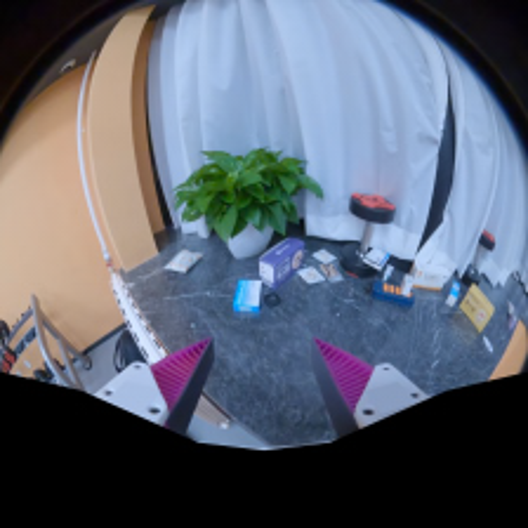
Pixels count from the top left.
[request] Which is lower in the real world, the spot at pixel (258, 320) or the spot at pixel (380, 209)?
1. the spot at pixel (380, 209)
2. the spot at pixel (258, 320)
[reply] 2
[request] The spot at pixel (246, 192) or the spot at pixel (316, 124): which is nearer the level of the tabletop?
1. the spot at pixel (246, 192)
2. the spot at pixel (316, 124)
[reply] 1
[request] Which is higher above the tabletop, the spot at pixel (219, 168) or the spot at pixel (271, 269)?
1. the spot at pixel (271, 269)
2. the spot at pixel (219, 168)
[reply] 2
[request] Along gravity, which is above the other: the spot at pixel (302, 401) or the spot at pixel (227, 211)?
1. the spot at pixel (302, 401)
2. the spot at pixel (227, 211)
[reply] 2
